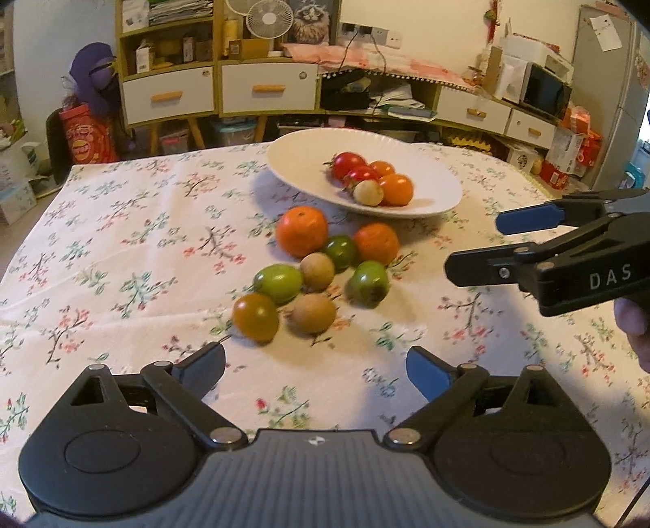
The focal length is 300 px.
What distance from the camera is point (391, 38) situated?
109.2 cm

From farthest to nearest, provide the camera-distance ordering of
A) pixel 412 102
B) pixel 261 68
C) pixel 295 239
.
pixel 412 102 > pixel 261 68 > pixel 295 239

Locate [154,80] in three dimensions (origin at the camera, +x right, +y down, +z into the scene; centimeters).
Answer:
(-59.9, -73.6, 82.6)

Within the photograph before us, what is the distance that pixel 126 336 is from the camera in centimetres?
18.1

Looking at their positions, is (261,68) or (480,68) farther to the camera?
(480,68)

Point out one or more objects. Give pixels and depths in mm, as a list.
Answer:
- flowered tablecloth [122, 244]: 243 mm
- olive tomato [255, 317]: 182 mm
- pale round fruit [368, 192]: 265 mm
- white plate [293, 163]: 311 mm

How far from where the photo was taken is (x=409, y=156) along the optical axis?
0.354 meters

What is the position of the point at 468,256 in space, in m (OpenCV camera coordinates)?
(0.076, -0.011, 0.138)

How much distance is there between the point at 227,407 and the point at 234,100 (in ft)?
3.751

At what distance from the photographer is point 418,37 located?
1.086 meters

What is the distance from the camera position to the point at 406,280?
0.777 ft

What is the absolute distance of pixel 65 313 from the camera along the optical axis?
183 millimetres

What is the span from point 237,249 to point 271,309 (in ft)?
0.282

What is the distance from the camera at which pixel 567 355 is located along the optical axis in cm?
18.4

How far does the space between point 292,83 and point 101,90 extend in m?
0.797

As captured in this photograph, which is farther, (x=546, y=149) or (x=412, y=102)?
(x=546, y=149)

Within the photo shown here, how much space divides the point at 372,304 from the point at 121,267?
0.212 metres

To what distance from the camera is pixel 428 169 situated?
33.3 cm
